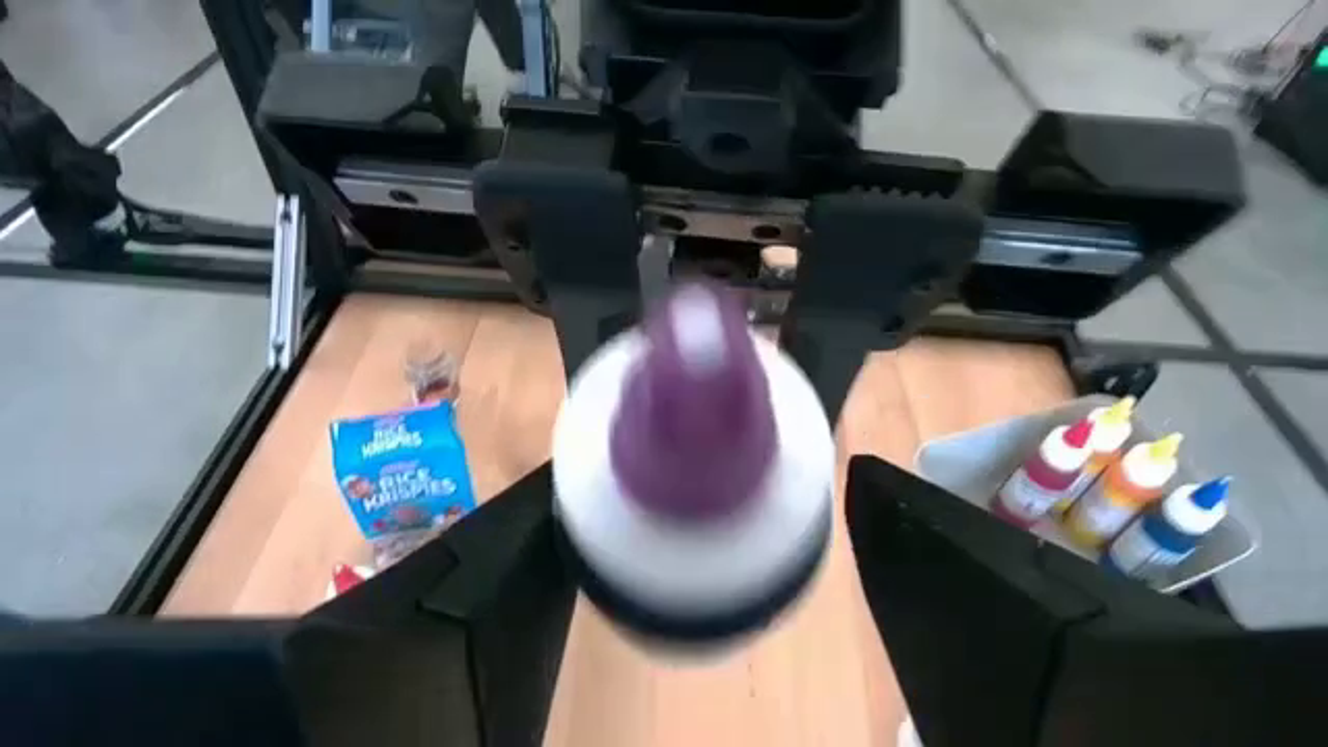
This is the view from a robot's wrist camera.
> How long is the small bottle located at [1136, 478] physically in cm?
10
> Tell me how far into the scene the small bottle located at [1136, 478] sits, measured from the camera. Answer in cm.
45
